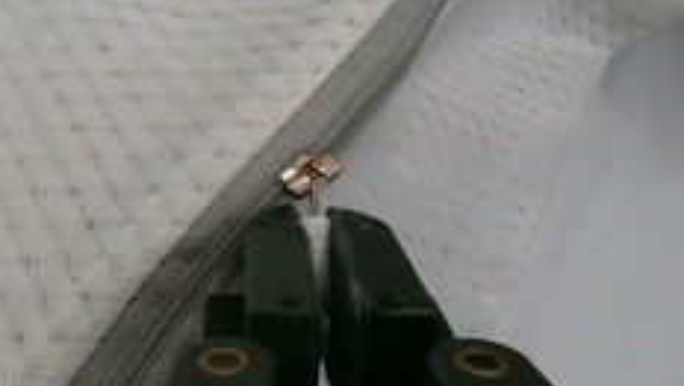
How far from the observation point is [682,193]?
0.790 ft

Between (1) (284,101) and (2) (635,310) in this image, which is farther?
(2) (635,310)

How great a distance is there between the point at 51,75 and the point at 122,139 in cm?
2.6

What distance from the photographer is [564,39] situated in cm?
22.4

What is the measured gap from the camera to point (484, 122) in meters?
0.199

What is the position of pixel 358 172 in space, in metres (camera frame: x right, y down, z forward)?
(0.004, -0.005, 0.168)

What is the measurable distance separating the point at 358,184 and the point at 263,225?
0.221 feet

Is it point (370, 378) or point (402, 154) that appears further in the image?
point (402, 154)

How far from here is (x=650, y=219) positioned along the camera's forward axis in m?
0.226

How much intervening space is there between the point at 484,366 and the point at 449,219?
0.344 feet

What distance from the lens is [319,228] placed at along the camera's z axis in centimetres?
11.0

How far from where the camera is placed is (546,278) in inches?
7.52

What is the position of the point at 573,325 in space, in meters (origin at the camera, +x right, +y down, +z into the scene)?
(0.065, 0.038, 0.189)

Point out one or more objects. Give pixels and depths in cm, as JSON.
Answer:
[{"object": "brass zipper slider", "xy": [308, 172], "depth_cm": 11.7}]

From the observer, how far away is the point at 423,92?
0.190m

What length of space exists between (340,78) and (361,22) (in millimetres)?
16

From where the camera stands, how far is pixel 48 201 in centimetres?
12.2

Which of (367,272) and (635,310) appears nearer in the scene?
(367,272)
